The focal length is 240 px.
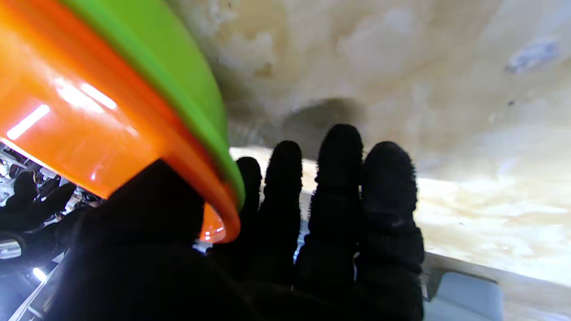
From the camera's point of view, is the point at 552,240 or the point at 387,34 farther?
the point at 552,240

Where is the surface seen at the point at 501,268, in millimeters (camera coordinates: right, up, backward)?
(166, -74, -172)

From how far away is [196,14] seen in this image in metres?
0.099

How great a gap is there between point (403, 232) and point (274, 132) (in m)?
0.088

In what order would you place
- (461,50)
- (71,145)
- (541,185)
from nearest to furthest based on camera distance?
(461,50) → (541,185) → (71,145)

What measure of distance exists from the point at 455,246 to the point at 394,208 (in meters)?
0.137

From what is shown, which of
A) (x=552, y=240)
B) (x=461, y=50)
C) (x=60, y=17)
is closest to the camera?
(x=60, y=17)

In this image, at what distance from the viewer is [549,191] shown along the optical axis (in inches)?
3.92

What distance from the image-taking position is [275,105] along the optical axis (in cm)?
12.6

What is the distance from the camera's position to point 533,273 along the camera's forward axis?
6.27 inches

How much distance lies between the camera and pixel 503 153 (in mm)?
94

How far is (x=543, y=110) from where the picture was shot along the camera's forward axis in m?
0.075

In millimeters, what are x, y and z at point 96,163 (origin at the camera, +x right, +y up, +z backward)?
(-126, 2, -173)

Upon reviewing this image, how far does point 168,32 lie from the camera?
0.241 feet

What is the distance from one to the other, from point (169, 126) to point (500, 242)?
19.2 centimetres

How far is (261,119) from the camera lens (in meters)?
0.140

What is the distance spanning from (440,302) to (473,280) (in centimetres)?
3.6

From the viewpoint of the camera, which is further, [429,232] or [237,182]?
[429,232]

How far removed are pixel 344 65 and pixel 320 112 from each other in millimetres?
28

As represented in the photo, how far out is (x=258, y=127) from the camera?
149 mm

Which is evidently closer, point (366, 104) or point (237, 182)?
point (237, 182)

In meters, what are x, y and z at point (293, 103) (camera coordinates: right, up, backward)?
(0.011, 0.031, -0.119)

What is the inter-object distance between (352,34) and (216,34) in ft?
0.187
